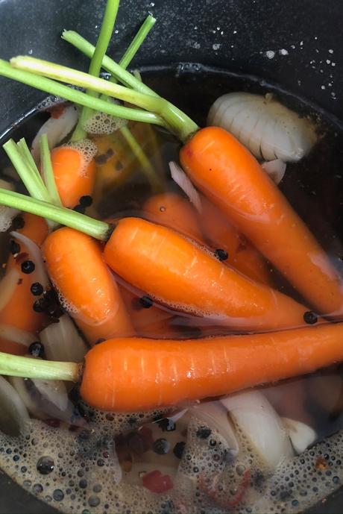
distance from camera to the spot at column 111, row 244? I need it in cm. Somewhere near 37.3cm.
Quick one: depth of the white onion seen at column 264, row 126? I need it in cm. Somewhere near 42.1cm.
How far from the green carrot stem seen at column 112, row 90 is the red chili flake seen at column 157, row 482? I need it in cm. That's roughly 17.1cm.
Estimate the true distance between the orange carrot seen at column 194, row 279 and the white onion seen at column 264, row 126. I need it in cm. They're about 9.7cm apart.
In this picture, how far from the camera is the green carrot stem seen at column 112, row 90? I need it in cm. Around 36.3cm.
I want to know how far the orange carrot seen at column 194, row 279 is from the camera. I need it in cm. Its depth is about 37.5cm.
